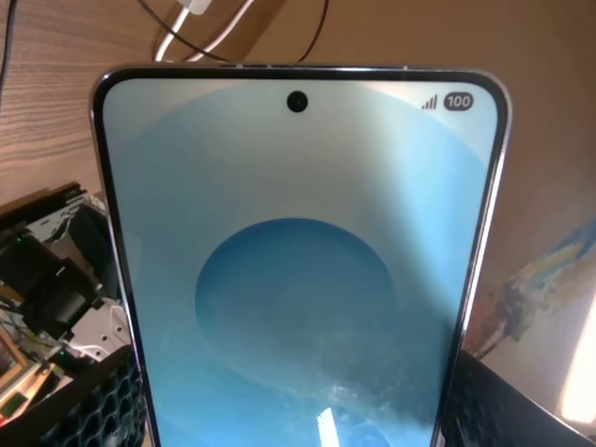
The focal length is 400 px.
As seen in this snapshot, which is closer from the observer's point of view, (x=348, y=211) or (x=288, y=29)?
(x=348, y=211)

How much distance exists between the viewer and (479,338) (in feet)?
8.500

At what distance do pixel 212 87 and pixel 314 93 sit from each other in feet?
0.057

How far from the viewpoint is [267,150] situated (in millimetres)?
72

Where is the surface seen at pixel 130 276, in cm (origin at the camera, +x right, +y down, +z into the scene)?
(-3.4, 1.1, 8.0)

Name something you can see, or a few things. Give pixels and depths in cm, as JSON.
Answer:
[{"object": "phone", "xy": [296, 248], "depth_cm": 7.9}]

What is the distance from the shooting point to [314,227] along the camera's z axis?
0.078m

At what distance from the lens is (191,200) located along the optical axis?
0.075 meters

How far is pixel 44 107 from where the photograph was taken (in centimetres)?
40.1

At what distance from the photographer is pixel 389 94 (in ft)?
0.227

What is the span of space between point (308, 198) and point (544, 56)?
0.886 metres

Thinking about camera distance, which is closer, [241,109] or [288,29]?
[241,109]

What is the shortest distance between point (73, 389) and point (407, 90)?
0.077 meters

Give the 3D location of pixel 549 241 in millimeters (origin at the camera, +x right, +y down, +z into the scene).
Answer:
(551, 40, 878)

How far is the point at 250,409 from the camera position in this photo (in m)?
0.092

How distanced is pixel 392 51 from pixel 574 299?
83.04 inches

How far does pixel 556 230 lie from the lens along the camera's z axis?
2.845ft

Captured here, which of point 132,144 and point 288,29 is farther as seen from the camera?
point 288,29
